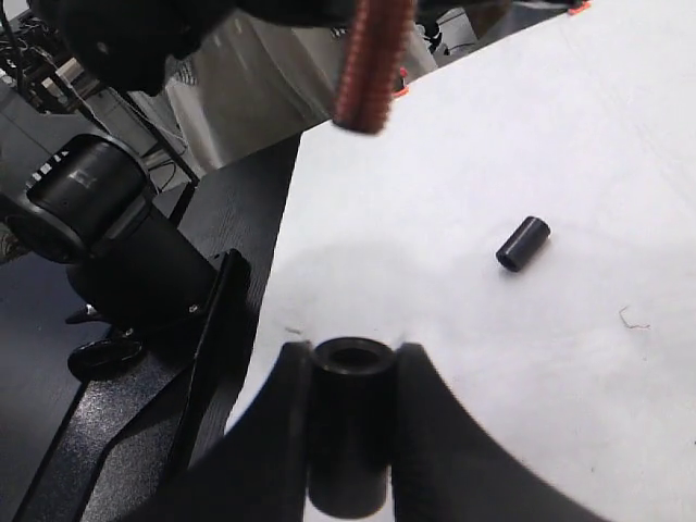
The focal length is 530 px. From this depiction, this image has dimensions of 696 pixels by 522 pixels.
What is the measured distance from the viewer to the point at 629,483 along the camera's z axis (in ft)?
0.73

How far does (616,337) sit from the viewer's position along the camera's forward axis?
0.27 m

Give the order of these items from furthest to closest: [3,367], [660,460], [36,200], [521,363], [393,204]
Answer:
1. [3,367]
2. [393,204]
3. [36,200]
4. [521,363]
5. [660,460]

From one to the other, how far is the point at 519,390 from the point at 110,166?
0.34m

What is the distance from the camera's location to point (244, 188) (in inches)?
24.75

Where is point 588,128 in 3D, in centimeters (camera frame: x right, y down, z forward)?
(17.7, -8.2, 40.1)

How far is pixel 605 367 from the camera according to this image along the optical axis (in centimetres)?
26.3

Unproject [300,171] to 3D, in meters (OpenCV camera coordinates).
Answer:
(-0.056, -0.074, 0.588)

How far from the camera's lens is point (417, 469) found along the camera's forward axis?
0.08 metres

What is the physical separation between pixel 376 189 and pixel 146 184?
0.20m

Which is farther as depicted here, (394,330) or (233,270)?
(233,270)

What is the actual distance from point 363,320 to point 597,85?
0.27 metres

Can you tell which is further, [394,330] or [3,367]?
[3,367]

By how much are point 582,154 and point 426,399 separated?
13.38 inches

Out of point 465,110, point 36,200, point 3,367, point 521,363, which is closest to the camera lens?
point 521,363

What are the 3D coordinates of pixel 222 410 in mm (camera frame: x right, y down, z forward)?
(-90, 119, 372)

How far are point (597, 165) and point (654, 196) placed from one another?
5.1 cm

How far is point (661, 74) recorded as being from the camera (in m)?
0.41

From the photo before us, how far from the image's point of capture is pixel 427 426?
0.274 feet

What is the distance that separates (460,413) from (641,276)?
244mm

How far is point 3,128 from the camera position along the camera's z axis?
396 mm

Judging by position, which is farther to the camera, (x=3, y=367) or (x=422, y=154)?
(x=3, y=367)

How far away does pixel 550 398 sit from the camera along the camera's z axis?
0.26 metres
